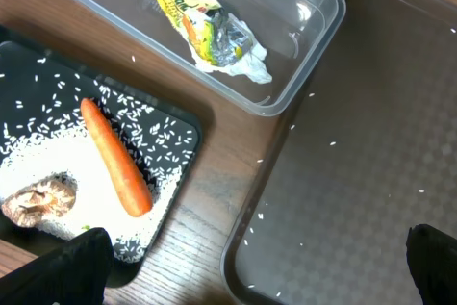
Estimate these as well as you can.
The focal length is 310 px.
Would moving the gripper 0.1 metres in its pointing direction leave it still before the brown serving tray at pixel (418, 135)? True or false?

True.

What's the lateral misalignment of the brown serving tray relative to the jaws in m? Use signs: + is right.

0.186

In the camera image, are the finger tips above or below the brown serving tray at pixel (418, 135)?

Below.

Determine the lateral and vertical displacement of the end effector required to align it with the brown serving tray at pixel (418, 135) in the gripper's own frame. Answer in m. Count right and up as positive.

0.186, -0.091

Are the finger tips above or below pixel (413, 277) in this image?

Above.

